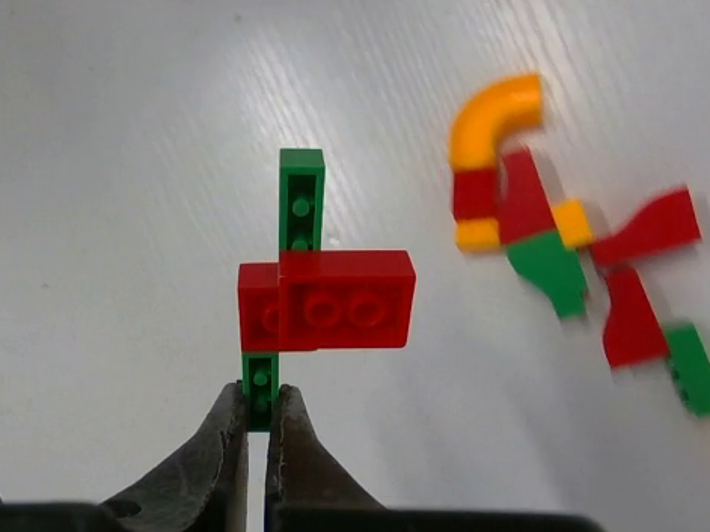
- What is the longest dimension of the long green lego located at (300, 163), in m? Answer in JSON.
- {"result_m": 0.018}
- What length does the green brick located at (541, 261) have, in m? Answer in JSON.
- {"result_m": 0.030}
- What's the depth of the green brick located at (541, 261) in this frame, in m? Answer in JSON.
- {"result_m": 0.212}
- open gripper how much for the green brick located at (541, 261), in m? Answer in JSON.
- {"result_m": 0.018}
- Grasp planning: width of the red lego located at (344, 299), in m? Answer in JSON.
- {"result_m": 0.023}
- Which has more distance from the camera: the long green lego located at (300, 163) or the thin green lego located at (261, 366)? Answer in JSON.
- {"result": "thin green lego"}
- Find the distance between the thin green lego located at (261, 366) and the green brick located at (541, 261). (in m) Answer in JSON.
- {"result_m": 0.131}
